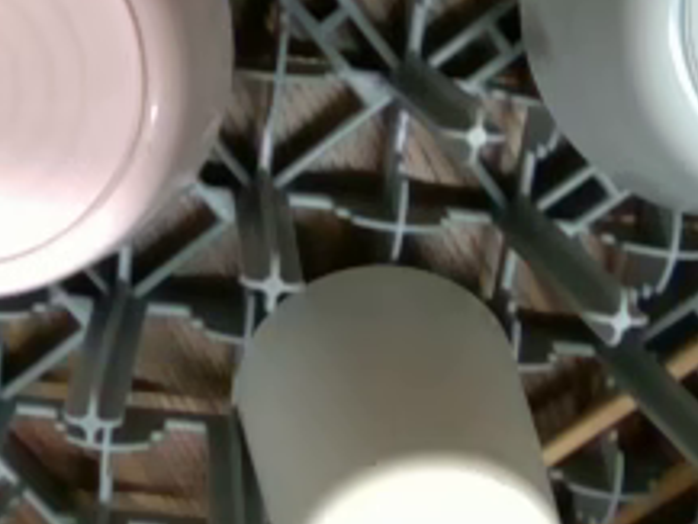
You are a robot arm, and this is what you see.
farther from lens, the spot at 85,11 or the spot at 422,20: spot at 422,20
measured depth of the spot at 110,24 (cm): 19.8
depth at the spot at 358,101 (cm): 29.4
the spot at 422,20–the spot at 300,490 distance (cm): 13.0
